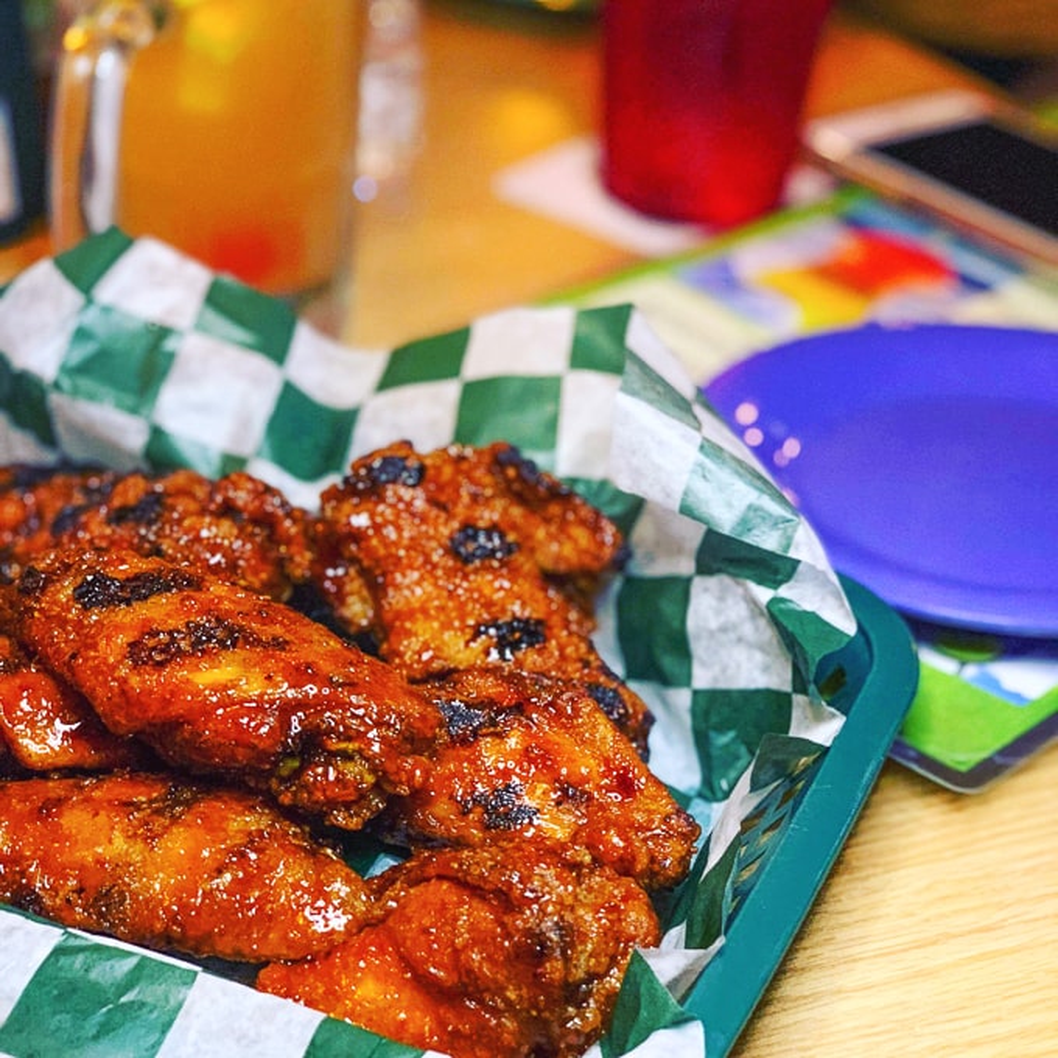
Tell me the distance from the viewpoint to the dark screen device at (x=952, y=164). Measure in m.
0.931 metres
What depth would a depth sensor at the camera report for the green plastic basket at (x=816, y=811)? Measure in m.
0.513 metres
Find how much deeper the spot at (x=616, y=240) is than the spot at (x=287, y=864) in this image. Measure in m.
0.430 metres
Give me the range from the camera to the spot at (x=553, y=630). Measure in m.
0.585 metres
